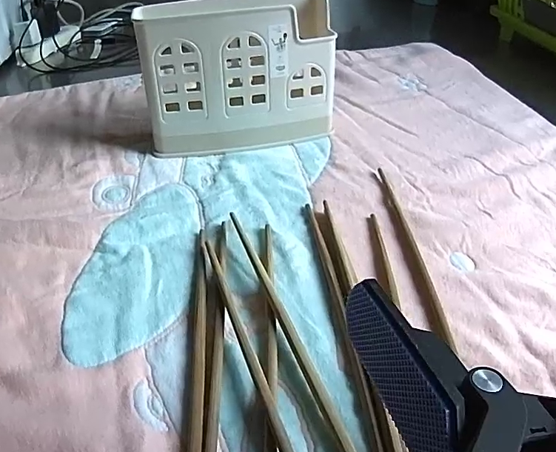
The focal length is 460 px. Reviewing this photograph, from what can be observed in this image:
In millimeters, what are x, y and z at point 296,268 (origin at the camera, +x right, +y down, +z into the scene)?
(14, 31, 329)

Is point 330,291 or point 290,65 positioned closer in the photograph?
point 330,291

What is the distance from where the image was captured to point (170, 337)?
0.921 ft

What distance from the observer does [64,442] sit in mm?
213

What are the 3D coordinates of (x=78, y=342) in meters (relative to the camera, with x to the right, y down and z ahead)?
(-0.123, 0.079, 0.267)

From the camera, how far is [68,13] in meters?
0.821

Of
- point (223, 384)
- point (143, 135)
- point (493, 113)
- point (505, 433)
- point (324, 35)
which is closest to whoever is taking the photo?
point (505, 433)

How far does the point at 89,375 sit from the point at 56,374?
21 millimetres

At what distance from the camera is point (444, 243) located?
0.349 metres

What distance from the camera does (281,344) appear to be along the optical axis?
280mm

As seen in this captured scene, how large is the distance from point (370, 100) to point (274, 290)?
1.092 feet

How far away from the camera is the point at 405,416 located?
0.088 meters

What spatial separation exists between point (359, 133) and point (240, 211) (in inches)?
7.03

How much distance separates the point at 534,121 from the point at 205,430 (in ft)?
1.707

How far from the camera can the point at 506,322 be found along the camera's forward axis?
287 mm

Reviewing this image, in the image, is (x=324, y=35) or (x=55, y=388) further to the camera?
(x=324, y=35)

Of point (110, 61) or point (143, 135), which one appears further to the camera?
point (110, 61)

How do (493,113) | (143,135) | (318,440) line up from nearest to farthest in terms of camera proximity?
1. (318,440)
2. (143,135)
3. (493,113)

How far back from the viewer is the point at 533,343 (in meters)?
0.271

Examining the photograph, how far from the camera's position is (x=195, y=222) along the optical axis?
0.367 metres

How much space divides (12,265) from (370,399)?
27.5cm

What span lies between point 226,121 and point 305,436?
30.2 centimetres

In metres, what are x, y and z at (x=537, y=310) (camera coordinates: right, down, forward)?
(0.193, 0.067, 0.293)
